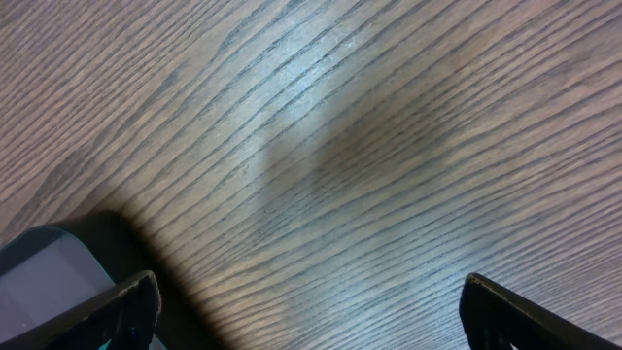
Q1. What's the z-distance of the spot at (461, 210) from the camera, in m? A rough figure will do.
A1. 0.19

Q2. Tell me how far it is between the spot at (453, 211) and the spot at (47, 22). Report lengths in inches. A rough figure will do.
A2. 11

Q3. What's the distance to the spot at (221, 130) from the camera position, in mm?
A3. 192

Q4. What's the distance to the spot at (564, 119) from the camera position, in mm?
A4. 172

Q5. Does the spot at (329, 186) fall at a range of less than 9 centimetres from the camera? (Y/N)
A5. N

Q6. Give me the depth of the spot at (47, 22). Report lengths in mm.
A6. 186

